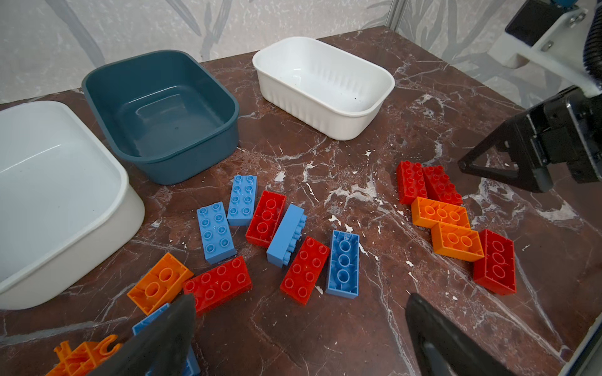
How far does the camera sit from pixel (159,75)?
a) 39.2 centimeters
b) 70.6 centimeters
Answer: a
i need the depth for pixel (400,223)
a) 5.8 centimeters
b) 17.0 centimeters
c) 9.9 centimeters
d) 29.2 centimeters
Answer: d
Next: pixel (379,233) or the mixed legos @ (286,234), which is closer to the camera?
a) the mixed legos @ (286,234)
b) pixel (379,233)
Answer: a
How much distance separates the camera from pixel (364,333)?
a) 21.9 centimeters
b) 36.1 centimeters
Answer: a
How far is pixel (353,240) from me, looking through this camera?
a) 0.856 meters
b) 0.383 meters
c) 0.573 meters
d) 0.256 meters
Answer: d
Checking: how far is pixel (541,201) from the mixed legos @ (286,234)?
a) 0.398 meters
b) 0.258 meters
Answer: a
